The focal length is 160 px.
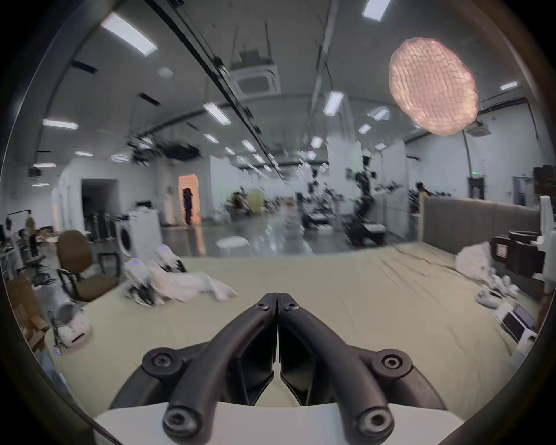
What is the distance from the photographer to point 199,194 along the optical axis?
264.08 inches

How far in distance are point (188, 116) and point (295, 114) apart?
4017 mm

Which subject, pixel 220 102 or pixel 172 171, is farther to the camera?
pixel 172 171

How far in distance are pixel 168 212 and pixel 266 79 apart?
663.9cm

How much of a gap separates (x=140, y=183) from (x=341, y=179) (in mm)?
8327

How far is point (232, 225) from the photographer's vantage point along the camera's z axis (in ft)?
18.32

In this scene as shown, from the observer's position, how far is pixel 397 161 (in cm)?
234.7

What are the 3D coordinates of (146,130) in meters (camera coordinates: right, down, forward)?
(-5.441, -3.800, 4.590)

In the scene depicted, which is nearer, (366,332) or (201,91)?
(366,332)

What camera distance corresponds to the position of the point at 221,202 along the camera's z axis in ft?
22.46

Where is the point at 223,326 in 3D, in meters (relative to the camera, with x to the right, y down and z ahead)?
(-0.173, 0.326, 0.434)

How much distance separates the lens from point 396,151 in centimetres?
233.3

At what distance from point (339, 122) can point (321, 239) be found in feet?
16.43

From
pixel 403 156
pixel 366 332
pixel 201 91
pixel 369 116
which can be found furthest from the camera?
pixel 369 116

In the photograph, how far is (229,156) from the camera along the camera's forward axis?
7091 millimetres

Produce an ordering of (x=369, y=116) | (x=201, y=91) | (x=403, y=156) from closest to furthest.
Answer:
1. (x=403, y=156)
2. (x=201, y=91)
3. (x=369, y=116)

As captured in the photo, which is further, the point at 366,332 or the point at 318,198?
the point at 318,198

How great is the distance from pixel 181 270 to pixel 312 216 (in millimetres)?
3641

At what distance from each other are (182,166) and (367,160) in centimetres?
740.1

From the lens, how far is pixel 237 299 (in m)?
0.59

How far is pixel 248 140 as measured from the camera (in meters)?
7.07

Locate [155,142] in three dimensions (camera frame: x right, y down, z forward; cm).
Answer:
(-536.9, -350.8, 525.4)

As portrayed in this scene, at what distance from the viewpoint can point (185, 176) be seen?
653.2 cm
